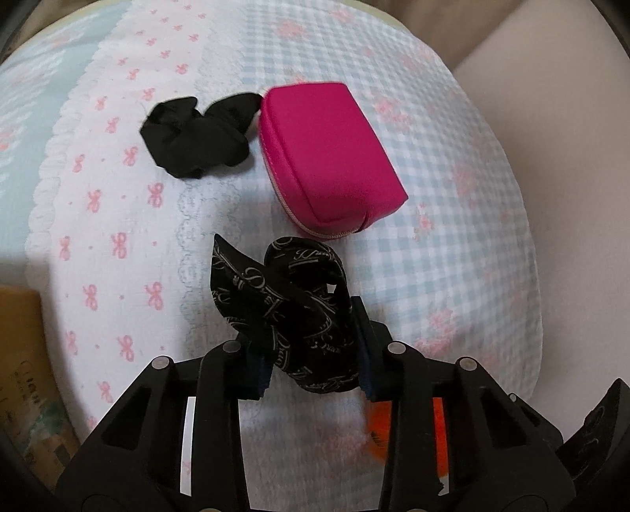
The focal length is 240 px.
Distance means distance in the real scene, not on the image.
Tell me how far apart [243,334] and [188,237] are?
7.3 cm

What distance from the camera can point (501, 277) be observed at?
20.4 cm

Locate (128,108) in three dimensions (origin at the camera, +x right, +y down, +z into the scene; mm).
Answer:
(-145, -102, 124)

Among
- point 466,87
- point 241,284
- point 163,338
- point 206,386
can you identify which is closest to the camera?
point 206,386

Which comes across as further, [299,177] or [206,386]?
[299,177]

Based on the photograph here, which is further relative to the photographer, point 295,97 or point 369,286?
point 369,286

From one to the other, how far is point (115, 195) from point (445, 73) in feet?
1.551

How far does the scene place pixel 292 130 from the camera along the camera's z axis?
0.118 metres

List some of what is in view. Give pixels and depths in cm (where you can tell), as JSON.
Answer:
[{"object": "bright pink zip pouch", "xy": [327, 158], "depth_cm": 12.0}, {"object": "cardboard box", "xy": [19, 373]}, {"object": "plain black scrunchie", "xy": [197, 138], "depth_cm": 11.4}]

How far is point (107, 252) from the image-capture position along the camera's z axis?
0.105 meters

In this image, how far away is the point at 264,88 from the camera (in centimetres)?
16.5

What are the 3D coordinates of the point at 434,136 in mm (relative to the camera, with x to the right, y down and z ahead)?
(127, -111, 218)

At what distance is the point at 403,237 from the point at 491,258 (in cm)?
12.6

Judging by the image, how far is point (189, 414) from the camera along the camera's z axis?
0.099 m

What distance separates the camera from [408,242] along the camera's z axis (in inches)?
6.70

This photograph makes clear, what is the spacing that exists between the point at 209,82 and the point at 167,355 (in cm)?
19.6

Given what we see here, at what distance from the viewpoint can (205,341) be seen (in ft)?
0.379

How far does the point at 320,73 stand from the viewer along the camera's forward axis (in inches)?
7.45
